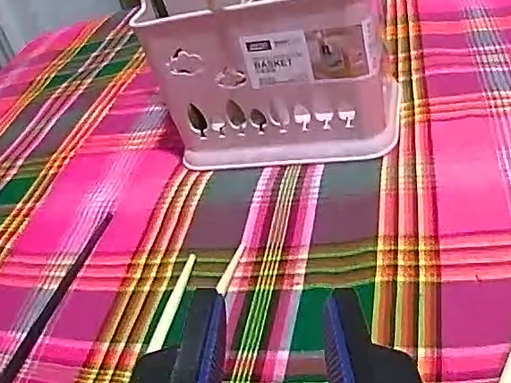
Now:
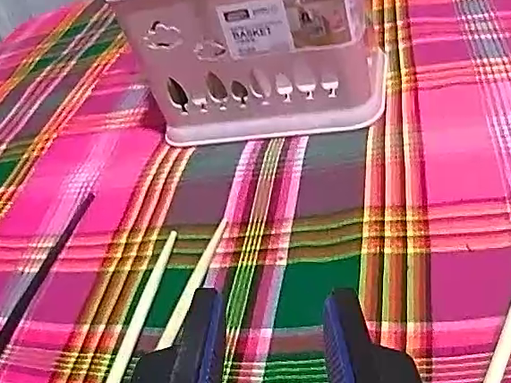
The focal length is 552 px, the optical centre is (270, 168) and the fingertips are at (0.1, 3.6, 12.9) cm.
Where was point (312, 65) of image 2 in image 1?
[330, 96]
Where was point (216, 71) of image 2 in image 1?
[236, 99]
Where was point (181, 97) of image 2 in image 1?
[200, 123]
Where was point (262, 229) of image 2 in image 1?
[280, 254]
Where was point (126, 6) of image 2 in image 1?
[149, 32]
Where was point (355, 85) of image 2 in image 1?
[371, 116]
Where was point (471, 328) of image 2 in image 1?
[478, 355]
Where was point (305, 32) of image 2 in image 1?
[325, 64]
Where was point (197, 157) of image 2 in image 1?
[215, 181]
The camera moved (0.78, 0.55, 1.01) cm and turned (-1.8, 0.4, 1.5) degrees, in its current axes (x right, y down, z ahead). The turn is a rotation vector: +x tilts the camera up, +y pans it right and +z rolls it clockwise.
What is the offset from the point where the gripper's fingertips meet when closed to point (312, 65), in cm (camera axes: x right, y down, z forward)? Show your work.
In image 1: (330, 96)
Lens distortion: small
Corrected for the turn = (330, 96) rotated by (1.8, -0.4, -1.5) degrees = (324, 77)
Parallax in x = 324 − 312 = 12 px
Pixels from centre = 324 − 270 = 54 px
Depth = (focal length × move right − pixels from centre × move ahead) / parallax = (552 × 0.78 − 54 × 1.01) / 12 = (430.56 − 54.54) / 12 = 376.02 / 12 = 31.3 cm
Right of the camera = (x − centre x) × depth / focal length = (312 − 270) × 31.3 / 552 = 2.4 cm
Down from the camera = (y − centre y) × depth / focal length = (65 − 168) × 31.3 / 552 = -5.8 cm
Offset = (right, down, depth) − fingertips = (2.4, -5.8, 31.3) − (0.1, 3.6, 12.9) = (2.3, -9.4, 18.4) cm
If I closed now, would that point be between the fingertips? no
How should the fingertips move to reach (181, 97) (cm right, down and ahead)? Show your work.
In image 1: (200, 123)
Lens distortion: too large to triangulate
Depth by eye ≈ 35.2 cm
Right of the camera = (x − centre x) × depth / focal length = (181 − 270) × 35.2 / 552 = -5.7 cm
Down from the camera = (y − centre y) × depth / focal length = (97 − 168) × 35.2 / 552 = -4.5 cm
Offset = (right, down, depth) − fingertips = (-5.7, -4.5, 35.2) − (0.1, 3.6, 12.9) = (-5.8, -8.1, 22.3) cm
If I closed now, would that point be between the fingertips? no
